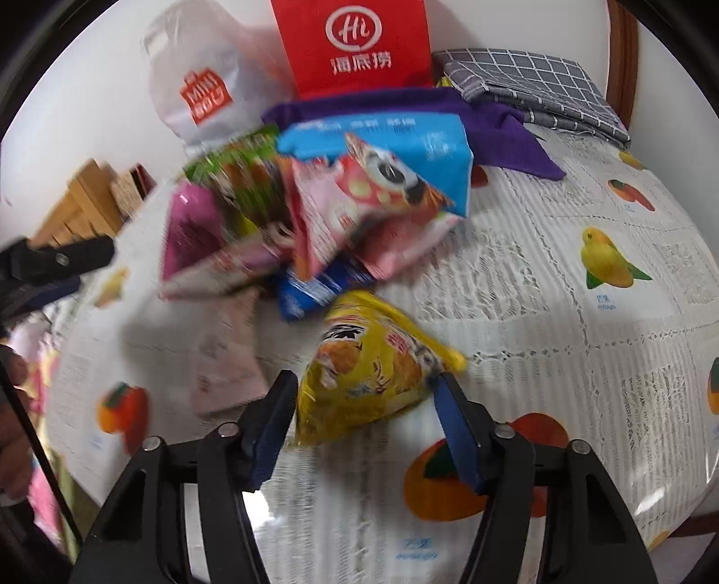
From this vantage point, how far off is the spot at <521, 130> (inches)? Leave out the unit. 8.3
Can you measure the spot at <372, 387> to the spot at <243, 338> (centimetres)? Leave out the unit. 8.3
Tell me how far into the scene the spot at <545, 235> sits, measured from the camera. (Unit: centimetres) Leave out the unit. 17.0
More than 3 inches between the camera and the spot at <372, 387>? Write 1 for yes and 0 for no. 1
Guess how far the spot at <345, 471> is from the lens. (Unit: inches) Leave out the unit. 4.3
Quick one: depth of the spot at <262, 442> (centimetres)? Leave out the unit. 7.0
